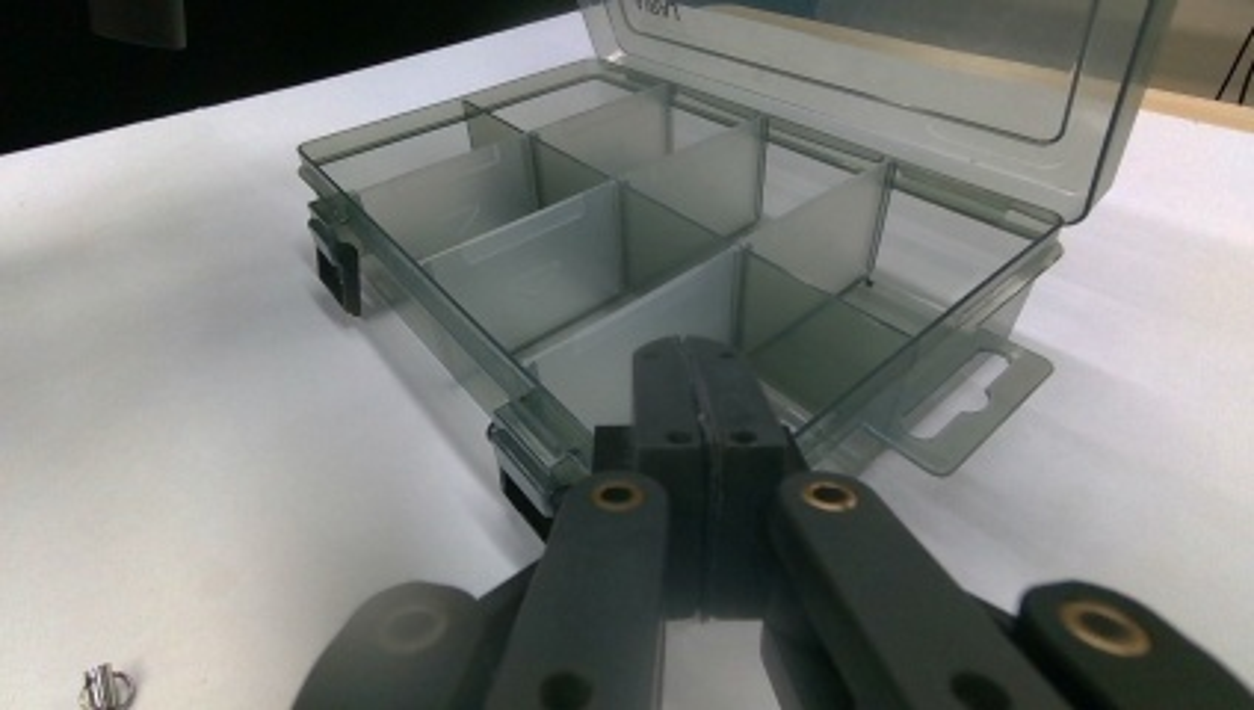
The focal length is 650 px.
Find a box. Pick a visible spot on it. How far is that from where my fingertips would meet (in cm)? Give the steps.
Where the fingertips would meet: at (677, 391), depth ≈ 11.2 cm
Box: at (785, 184), depth ≈ 21.9 cm
Ahead = object depth - fingertip depth = 21.9 - 11.2 = 10.7 cm
Right of the fingertips ≈ 4.5 cm
Down from the fingertips ≈ -6.4 cm
Total distance = √(ahead² + right² + down²) = √(10.7² + 4.5² + (-6.4)²) = 13.3 cm
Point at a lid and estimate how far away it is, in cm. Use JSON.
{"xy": [980, 87], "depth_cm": 15.2}
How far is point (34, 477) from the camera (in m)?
0.170
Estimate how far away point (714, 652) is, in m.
0.124
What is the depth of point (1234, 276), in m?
0.200
